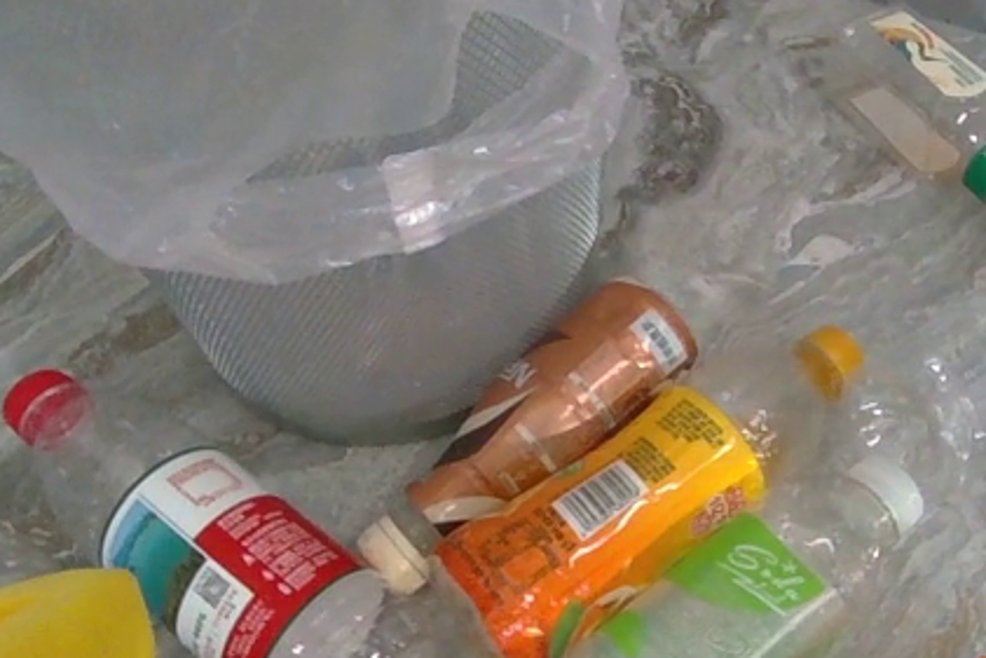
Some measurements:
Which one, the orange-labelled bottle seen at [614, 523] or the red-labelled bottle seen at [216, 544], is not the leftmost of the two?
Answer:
the orange-labelled bottle
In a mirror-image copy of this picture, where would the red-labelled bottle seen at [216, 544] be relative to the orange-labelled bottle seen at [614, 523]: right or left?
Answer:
right
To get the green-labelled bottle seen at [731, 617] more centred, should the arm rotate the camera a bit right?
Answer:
yes
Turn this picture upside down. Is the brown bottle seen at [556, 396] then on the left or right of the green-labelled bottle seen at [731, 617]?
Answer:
right
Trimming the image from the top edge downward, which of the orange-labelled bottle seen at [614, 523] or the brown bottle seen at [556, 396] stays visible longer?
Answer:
the orange-labelled bottle
